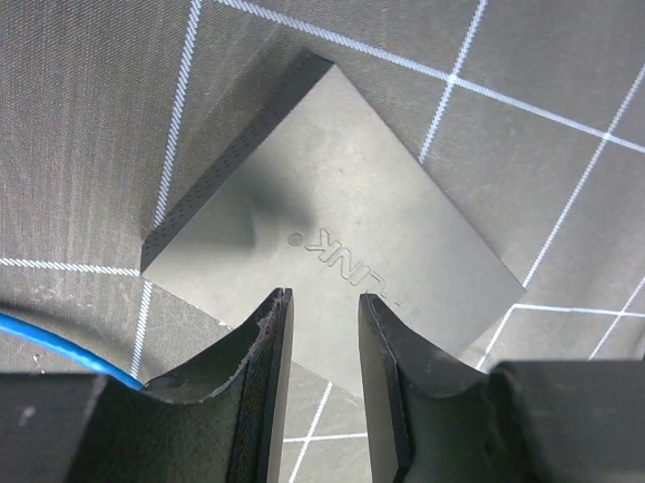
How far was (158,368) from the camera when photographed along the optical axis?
207mm

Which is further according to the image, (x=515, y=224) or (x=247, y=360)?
(x=515, y=224)

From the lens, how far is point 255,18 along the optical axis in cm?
15.1

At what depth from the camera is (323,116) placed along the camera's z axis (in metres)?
0.149

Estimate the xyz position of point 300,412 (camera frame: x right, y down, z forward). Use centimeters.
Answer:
(-1.3, 9.9, 25.2)

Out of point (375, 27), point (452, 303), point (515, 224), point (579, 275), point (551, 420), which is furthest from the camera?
point (579, 275)

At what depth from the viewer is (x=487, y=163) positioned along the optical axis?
209mm

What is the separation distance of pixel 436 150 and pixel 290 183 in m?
0.078

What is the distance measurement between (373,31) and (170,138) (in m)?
0.085

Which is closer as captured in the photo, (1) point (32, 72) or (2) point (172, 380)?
(2) point (172, 380)

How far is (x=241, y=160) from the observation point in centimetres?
15.1

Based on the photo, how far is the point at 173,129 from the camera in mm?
160

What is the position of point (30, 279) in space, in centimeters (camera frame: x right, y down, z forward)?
(-11.2, 1.5, 16.9)

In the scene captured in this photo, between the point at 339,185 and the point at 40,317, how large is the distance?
13.2 cm

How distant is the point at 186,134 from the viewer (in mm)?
162

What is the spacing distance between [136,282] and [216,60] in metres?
0.095

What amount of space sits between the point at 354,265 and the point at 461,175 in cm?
7.2

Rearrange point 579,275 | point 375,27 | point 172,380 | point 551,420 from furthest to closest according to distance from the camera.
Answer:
point 579,275 > point 375,27 > point 172,380 > point 551,420

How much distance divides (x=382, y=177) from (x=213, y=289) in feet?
0.254

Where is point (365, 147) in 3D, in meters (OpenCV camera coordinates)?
(0.016, -0.034, 0.159)

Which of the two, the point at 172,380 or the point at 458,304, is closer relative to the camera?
the point at 172,380

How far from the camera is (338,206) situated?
0.167 m

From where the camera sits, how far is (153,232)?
0.569 feet
